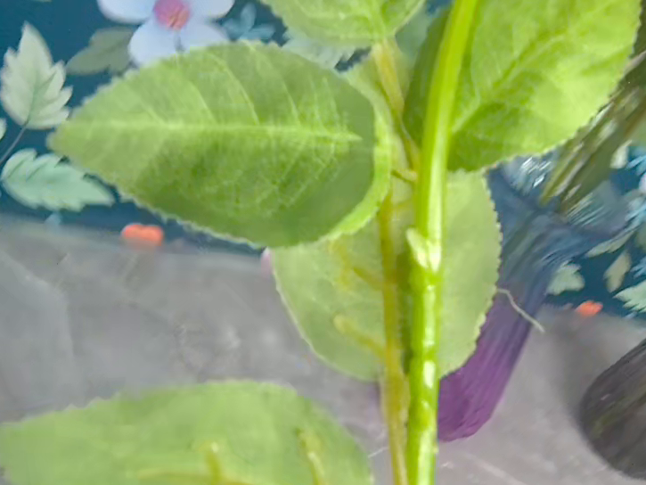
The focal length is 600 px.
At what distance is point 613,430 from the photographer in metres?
0.487

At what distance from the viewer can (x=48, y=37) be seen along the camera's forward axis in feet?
1.556

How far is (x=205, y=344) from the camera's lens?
48.5 centimetres

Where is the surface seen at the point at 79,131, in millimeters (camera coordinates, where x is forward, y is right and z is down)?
(91, -32, -14)

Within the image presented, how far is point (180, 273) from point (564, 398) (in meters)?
0.372

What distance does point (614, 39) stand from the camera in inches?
3.40

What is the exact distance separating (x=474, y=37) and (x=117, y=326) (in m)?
0.432

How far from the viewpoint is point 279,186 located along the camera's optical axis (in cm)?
9.1

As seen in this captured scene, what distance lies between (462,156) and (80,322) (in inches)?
17.01

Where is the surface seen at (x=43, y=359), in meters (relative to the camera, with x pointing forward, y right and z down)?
(0.440, -0.186, 0.078)

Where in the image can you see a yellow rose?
(437,139)

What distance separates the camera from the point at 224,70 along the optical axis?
93 millimetres

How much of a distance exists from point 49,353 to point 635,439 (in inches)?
18.48

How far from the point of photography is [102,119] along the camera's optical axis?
91 mm

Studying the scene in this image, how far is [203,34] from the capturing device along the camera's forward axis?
479mm
